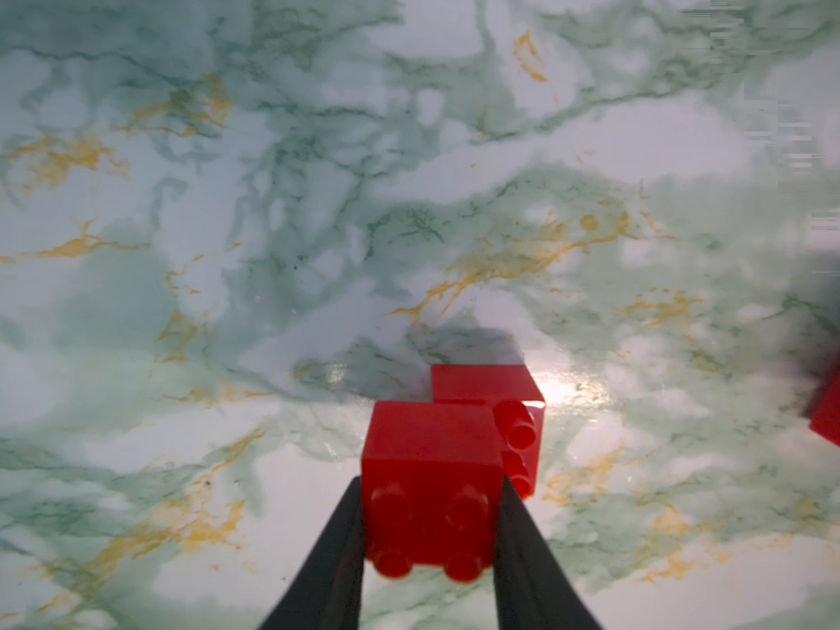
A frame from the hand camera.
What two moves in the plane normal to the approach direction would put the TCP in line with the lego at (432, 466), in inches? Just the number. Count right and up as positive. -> [0.1, 0.9]
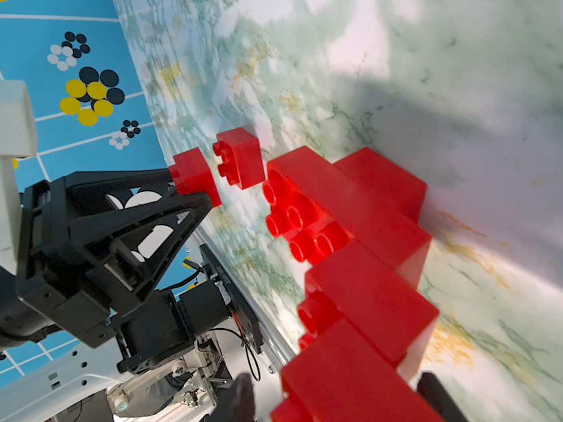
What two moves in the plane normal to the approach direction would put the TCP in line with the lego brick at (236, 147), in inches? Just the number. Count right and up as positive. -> [-2.3, 0.6]
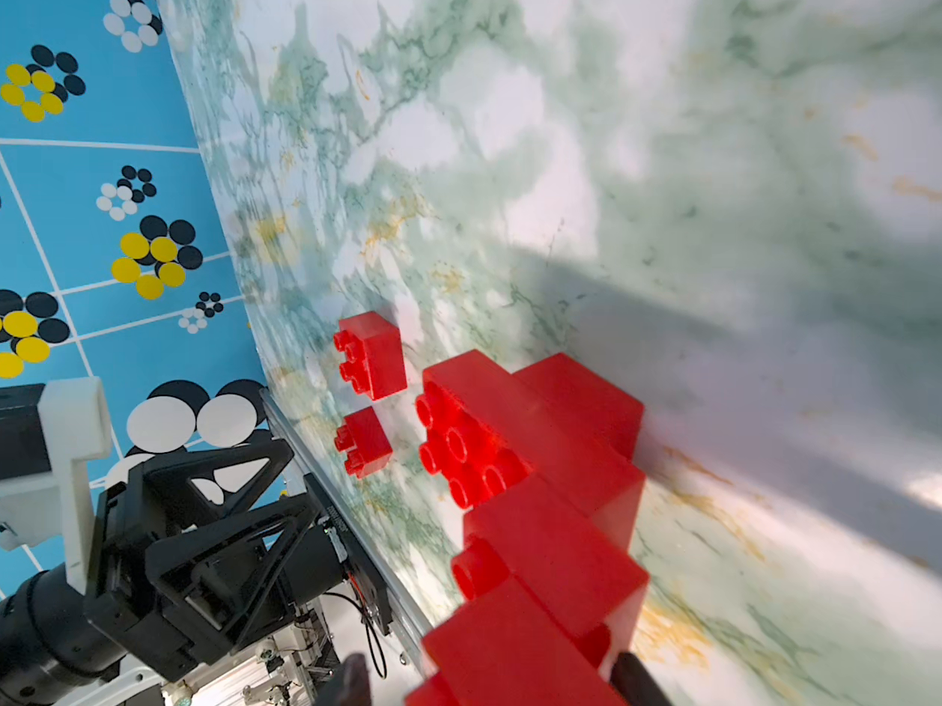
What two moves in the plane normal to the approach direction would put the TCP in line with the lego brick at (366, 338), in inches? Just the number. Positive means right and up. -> [-2.0, 0.3]
